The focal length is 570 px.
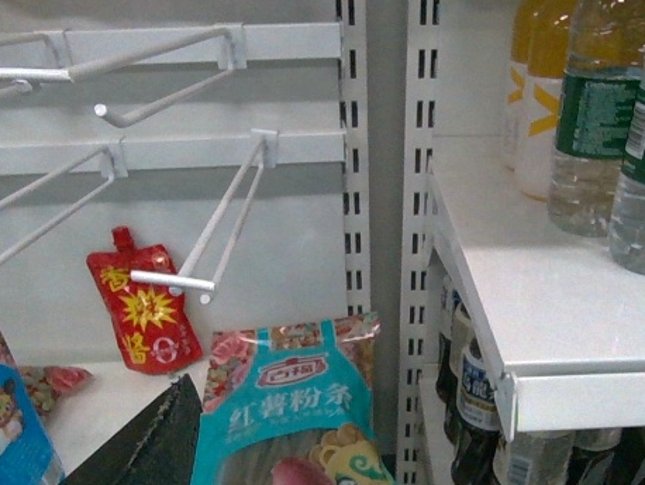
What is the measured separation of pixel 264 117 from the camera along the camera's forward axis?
1.871 ft

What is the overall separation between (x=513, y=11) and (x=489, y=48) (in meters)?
0.038

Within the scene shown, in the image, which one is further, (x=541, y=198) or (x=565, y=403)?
(x=541, y=198)

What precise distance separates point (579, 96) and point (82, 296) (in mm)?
562

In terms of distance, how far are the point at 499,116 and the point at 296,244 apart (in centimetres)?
25.9

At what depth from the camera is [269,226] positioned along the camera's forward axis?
0.635 metres

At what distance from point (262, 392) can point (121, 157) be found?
27.1cm

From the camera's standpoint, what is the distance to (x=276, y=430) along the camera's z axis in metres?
0.525

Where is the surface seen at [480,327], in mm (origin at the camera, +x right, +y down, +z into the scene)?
(96, 52, 334)

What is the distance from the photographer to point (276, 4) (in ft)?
1.731

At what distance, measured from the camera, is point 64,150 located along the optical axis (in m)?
0.569

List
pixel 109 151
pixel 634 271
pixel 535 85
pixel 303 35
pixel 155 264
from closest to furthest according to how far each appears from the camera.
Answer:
pixel 634 271
pixel 535 85
pixel 303 35
pixel 109 151
pixel 155 264

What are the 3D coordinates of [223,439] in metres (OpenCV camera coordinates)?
(-0.096, 0.191, 0.547)

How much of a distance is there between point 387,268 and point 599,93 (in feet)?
1.162

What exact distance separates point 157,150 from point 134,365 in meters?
0.268

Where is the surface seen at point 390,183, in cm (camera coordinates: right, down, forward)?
(7.6, -6.4, 62.8)

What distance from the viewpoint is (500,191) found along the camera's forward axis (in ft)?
1.647

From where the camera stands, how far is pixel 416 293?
67.7 centimetres

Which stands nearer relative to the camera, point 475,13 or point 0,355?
point 0,355

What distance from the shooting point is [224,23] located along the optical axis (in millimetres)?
528

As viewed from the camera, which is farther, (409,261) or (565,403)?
(409,261)

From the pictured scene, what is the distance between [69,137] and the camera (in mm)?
571

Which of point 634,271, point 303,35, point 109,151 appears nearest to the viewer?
point 634,271
